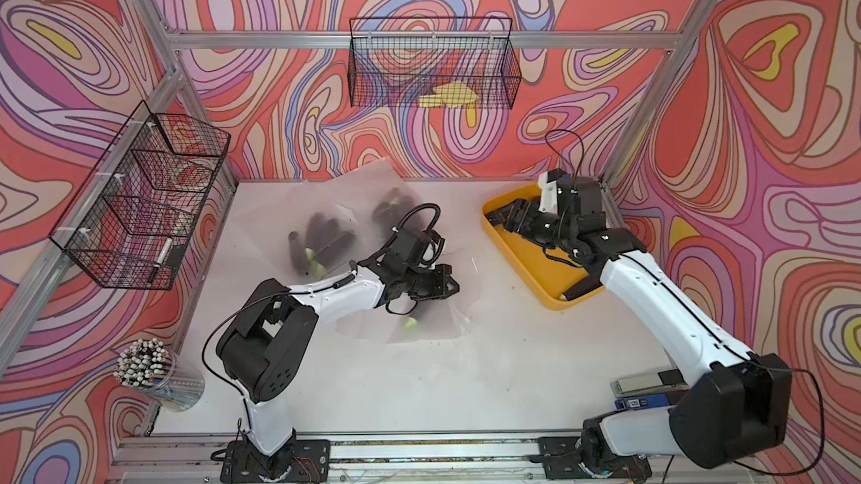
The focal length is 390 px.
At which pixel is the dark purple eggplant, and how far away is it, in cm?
(296, 256), 101.9 cm
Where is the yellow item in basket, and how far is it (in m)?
(451, 95), 0.927 m
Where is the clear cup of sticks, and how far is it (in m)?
(149, 366), 0.693 m
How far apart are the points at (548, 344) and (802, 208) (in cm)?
52.0
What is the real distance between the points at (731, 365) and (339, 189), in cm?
98.3
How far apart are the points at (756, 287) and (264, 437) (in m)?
0.906
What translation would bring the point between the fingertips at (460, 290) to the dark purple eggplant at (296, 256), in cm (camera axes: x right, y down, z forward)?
-40.4, -6.3, 14.7
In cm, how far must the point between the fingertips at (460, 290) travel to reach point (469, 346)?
13.5
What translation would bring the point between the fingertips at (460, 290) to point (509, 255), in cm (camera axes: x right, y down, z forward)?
13.5, -6.9, 9.6
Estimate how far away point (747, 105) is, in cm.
75.2
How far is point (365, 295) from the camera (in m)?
0.619
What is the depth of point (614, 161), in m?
1.198
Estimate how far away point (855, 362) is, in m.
0.577
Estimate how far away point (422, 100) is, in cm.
84.7
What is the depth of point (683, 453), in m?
0.466
